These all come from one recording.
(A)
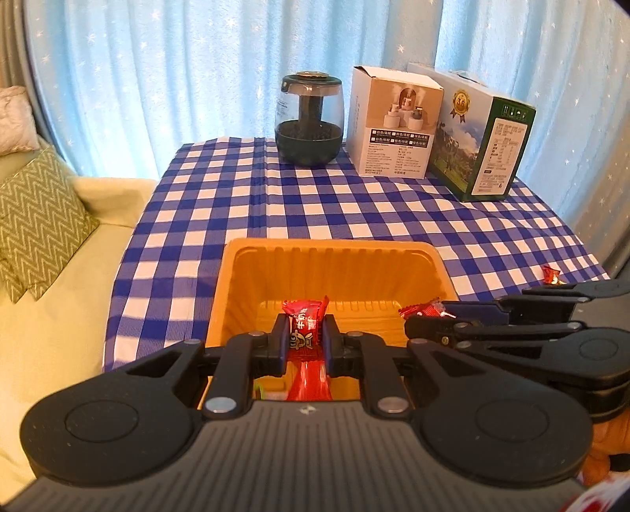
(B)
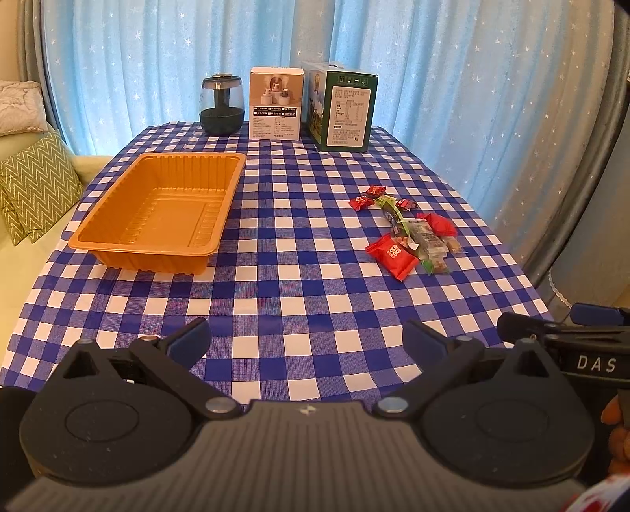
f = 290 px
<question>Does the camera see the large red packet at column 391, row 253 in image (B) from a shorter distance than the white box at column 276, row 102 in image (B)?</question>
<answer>Yes</answer>
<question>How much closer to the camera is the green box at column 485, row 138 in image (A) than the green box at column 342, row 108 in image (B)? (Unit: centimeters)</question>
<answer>24.0</answer>
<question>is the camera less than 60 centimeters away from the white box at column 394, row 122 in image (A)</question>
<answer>Yes</answer>
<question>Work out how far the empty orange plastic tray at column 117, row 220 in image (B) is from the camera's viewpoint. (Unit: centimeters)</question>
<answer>39.0</answer>
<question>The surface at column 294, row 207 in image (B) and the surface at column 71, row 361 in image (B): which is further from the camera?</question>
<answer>surface at column 294, row 207 in image (B)</answer>
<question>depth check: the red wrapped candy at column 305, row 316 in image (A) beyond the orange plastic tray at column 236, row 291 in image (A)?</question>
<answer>No</answer>
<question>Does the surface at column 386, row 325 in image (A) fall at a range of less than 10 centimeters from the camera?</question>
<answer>No</answer>
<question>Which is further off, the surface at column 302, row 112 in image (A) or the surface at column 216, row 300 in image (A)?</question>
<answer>surface at column 302, row 112 in image (A)</answer>
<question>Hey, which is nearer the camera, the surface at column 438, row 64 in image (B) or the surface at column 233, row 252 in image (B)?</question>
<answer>surface at column 233, row 252 in image (B)</answer>
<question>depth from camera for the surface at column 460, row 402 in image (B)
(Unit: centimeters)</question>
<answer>5.5</answer>
